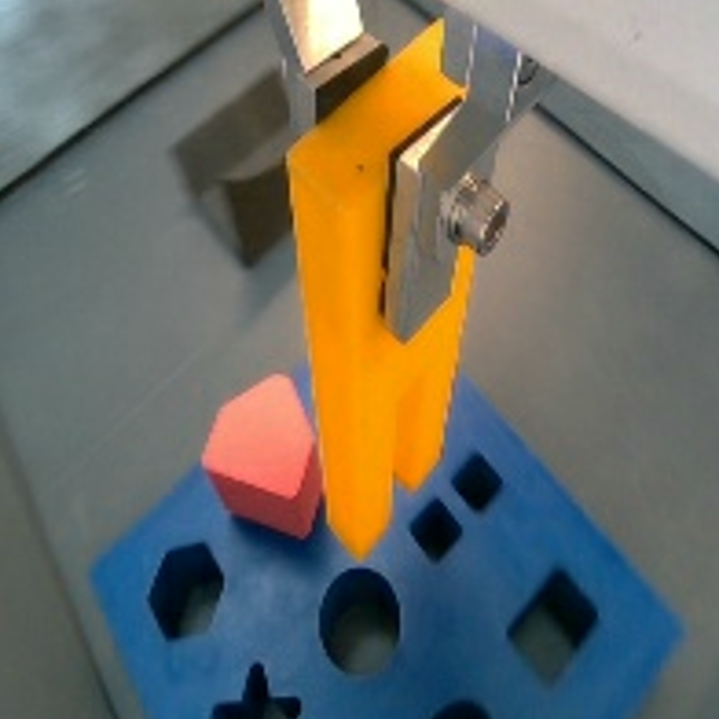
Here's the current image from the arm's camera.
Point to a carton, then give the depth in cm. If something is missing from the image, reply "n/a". n/a
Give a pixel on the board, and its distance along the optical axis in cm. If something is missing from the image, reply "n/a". (276,625), 30 cm
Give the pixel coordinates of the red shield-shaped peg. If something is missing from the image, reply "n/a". (262,456)
